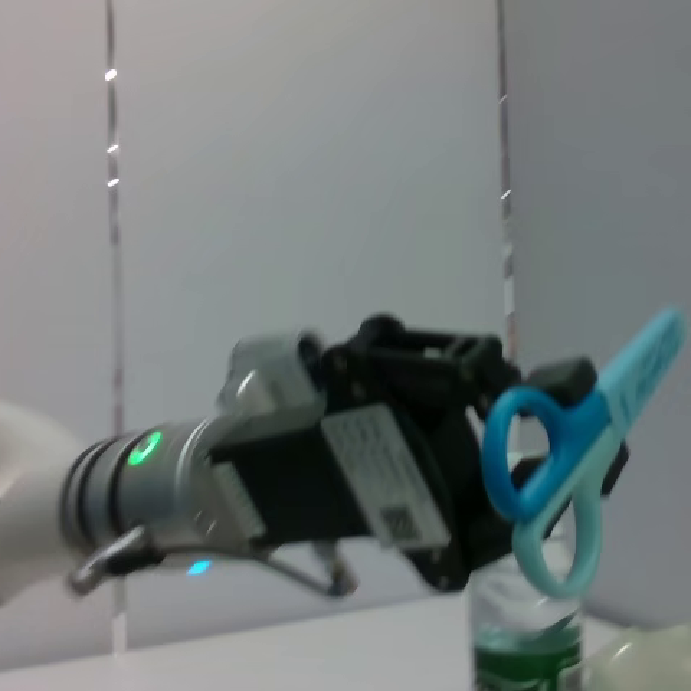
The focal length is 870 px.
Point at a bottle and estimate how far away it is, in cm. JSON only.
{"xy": [526, 632], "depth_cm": 44.2}
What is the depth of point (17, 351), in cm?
75.4
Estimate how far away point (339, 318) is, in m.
0.869
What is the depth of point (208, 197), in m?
0.822
